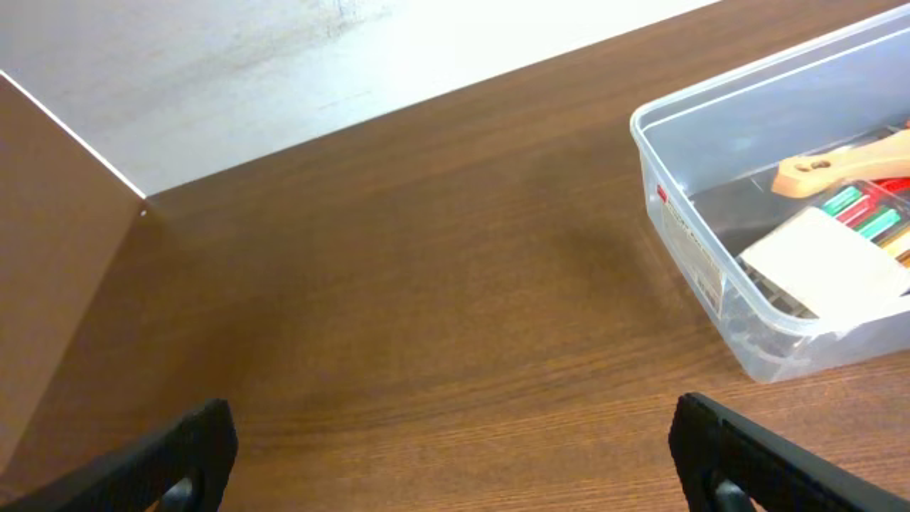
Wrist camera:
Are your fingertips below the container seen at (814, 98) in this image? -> yep
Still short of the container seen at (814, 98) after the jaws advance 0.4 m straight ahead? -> nope
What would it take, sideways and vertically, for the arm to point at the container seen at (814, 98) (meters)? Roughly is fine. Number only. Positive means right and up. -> +0.26, +0.03
